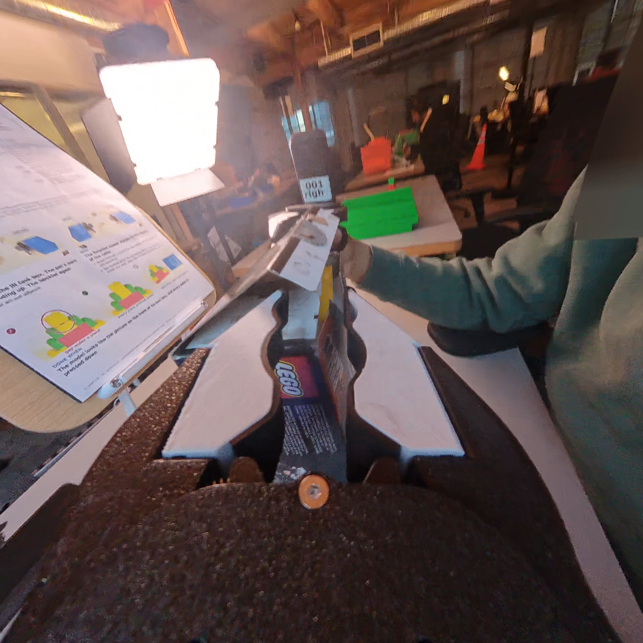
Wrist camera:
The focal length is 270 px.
Pixel column 175, row 617 — depth? -> 38 millimetres
Is pixel column 444, row 258 nearer than 380 millimetres to the camera or not? (yes/no) -> no
How far back from the lens is pixel column 473, row 85? -> 4713 millimetres
How do pixel column 517, row 37 and pixel column 366, row 457 compare, which is closer to the camera? -> pixel column 366, row 457
